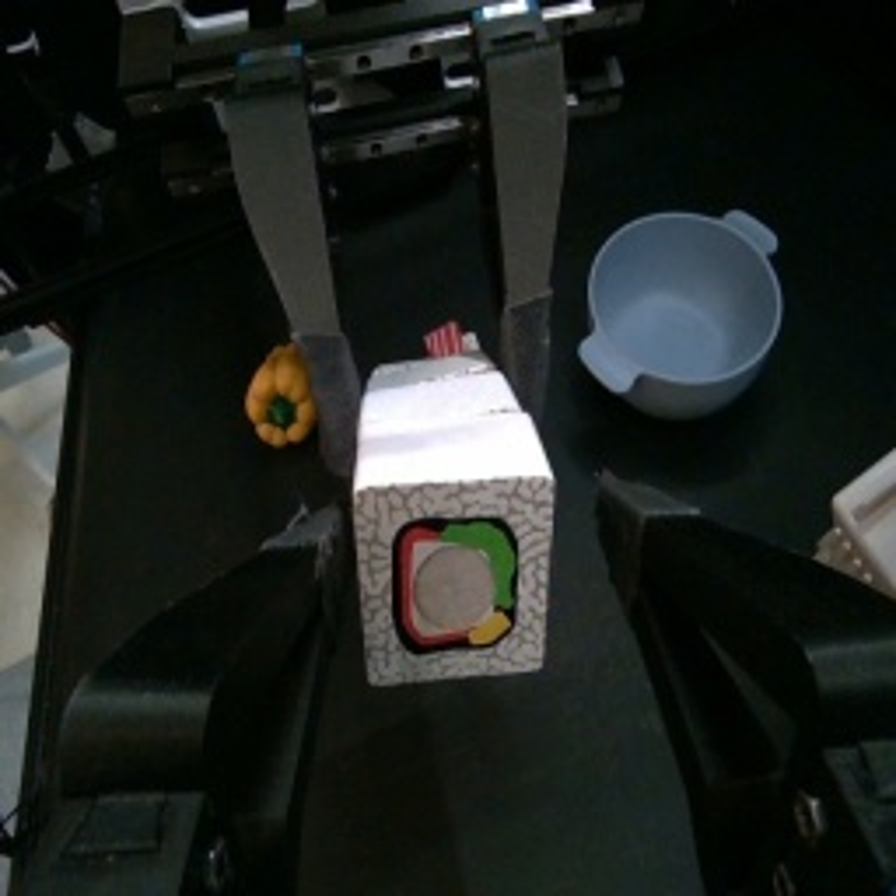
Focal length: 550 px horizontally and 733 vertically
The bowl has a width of 0.110 meters.
